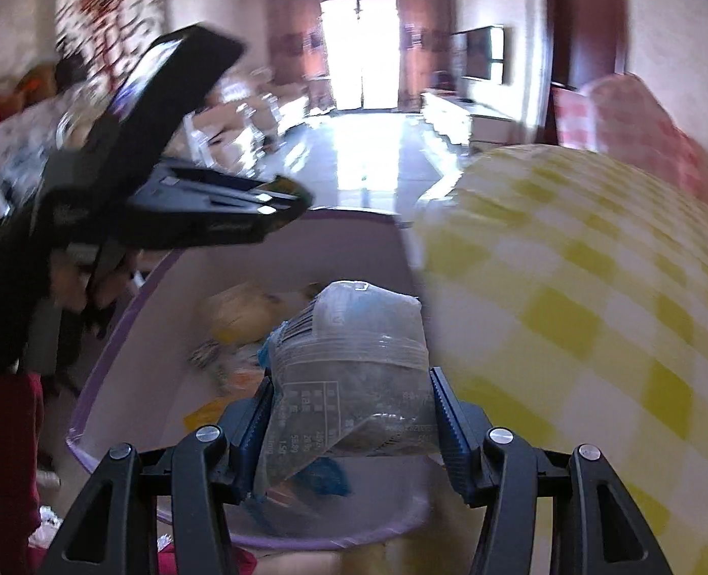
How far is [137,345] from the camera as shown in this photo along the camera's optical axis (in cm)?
24.0

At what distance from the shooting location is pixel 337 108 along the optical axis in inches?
177.98

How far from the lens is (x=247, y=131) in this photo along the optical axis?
220.3cm

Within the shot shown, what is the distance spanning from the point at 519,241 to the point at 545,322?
0.353 ft

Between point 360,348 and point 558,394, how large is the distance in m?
0.14

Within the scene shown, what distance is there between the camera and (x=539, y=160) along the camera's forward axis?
48.9 centimetres

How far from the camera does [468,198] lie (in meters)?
0.34

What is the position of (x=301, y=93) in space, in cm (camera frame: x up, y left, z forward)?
(285.8, 76.6, 392.4)

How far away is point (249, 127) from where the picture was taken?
7.447 ft

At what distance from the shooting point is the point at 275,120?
297.8 centimetres

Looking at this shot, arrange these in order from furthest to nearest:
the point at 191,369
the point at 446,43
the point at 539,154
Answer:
the point at 446,43, the point at 539,154, the point at 191,369

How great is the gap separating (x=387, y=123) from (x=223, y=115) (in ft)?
8.37

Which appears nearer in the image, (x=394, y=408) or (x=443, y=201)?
(x=394, y=408)

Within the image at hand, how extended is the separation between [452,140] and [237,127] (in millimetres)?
2277

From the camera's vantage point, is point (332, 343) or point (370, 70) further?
point (370, 70)

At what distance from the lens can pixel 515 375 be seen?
0.17 meters

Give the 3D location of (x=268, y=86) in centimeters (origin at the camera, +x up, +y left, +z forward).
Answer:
(295.0, 124.2, 377.3)

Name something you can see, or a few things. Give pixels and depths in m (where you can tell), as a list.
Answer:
- clear packet (355, 361)
- checkered counter (582, 290): 0.219 m
